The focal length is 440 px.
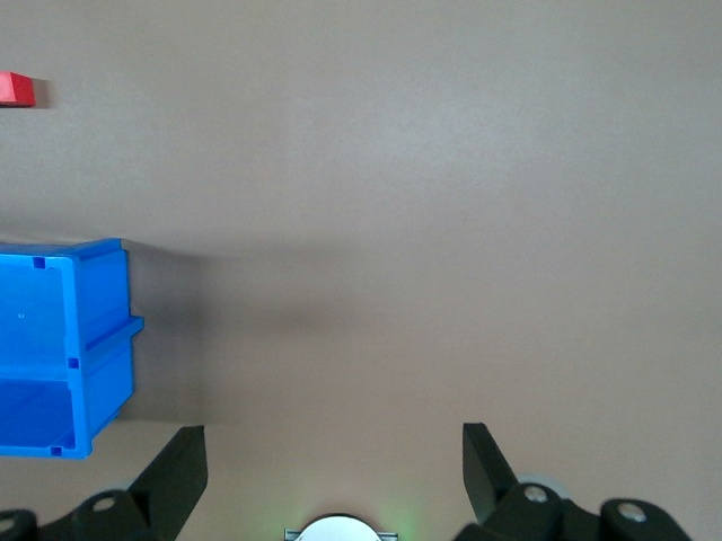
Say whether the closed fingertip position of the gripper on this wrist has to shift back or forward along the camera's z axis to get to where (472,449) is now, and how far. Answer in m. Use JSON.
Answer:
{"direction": "back", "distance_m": 0.027}

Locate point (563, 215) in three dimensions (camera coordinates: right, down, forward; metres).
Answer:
(0.280, -0.080, 0.609)

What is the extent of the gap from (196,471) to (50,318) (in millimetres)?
633

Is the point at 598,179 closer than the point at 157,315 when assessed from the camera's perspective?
Yes

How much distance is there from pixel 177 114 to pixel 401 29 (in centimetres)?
31.5

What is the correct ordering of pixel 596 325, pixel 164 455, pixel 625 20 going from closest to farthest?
pixel 164 455 < pixel 625 20 < pixel 596 325

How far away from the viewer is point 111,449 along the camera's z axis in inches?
26.95

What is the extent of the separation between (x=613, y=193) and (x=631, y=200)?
28 millimetres

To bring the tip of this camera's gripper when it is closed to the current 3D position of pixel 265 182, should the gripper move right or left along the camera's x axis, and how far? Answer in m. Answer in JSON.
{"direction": "left", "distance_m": 0.124}

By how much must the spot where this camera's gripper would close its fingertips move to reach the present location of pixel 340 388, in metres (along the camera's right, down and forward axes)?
(-0.025, 0.116, 0.499)

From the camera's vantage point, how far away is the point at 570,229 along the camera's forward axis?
61.3 centimetres

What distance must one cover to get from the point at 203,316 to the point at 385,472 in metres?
0.375

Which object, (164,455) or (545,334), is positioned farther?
(545,334)

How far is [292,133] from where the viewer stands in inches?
23.13

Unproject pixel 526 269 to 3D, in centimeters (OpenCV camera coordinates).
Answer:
(23.3, -0.4, 62.5)

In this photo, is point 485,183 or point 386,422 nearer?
point 485,183

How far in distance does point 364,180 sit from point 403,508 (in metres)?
0.526

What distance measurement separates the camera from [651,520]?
0.300 ft

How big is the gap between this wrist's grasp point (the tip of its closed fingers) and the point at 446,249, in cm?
48.2

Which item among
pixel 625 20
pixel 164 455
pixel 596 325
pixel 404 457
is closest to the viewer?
pixel 164 455

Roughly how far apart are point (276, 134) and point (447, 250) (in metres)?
0.284

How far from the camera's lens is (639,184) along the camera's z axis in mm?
600

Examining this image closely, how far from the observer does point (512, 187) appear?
602mm

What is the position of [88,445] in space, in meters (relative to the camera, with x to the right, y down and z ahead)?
(-0.328, 0.207, 0.516)

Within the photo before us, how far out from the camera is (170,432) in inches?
26.69

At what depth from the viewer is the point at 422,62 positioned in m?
0.569

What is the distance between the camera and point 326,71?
0.571m
